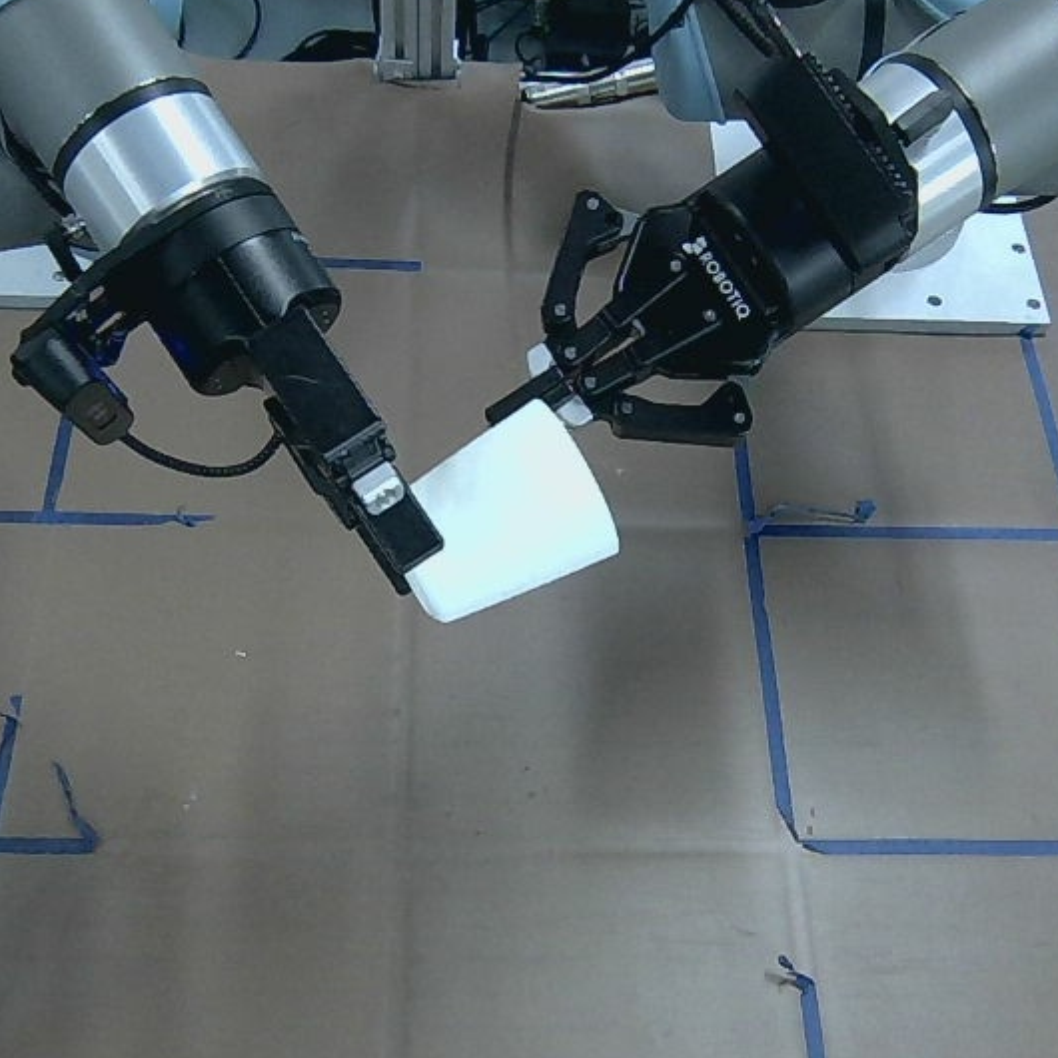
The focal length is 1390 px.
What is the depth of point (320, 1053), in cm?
79.4
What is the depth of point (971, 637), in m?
0.948
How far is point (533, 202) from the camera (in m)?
1.127
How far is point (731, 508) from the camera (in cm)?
99.3
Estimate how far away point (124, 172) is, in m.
0.559
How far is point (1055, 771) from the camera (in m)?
0.903
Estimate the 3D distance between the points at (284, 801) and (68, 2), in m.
0.472
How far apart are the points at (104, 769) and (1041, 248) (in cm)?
84.1
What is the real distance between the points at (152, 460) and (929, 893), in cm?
59.6
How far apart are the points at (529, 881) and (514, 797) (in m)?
0.056
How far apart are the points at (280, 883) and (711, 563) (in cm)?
36.6
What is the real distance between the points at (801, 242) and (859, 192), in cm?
5.5
